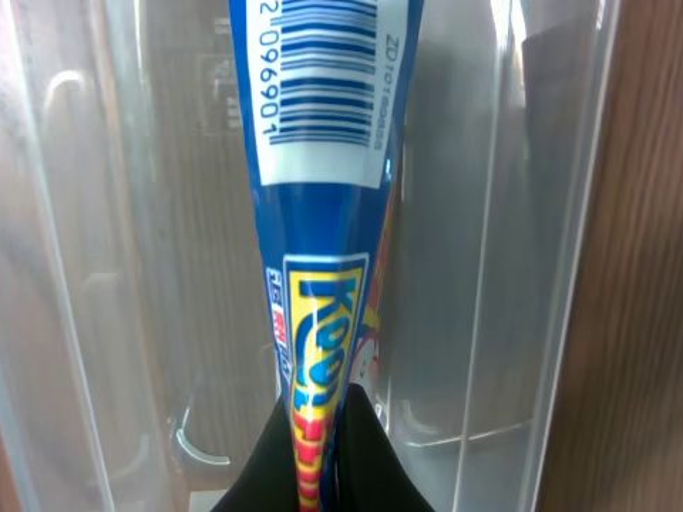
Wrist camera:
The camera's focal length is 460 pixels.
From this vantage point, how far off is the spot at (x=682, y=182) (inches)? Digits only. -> 9.2
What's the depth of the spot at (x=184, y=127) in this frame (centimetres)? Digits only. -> 17.7
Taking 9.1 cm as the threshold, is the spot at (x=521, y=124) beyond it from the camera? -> Yep.
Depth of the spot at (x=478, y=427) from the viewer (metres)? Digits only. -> 0.257
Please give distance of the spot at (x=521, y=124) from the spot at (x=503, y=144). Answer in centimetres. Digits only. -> 1.2
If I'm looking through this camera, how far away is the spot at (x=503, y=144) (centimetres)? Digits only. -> 20.7
